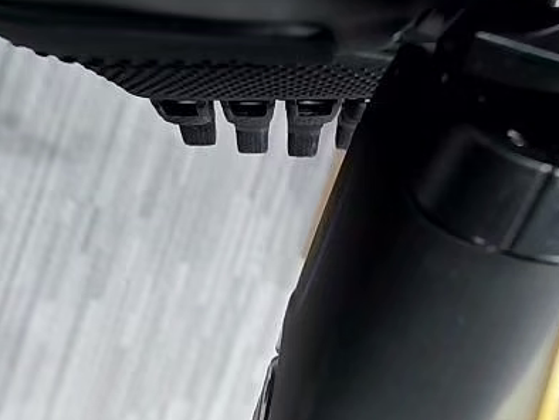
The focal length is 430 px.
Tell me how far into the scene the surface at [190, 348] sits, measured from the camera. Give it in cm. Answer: 112.6 centimeters, roughly.
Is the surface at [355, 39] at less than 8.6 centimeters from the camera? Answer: Yes.
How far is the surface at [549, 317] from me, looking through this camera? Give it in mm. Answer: Its depth is about 70 millimeters.
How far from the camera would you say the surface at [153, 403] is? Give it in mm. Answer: About 1067 millimeters from the camera.
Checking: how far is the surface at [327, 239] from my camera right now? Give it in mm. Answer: Depth: 79 millimeters.
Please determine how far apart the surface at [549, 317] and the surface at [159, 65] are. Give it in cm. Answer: The distance is about 8.5 centimeters.
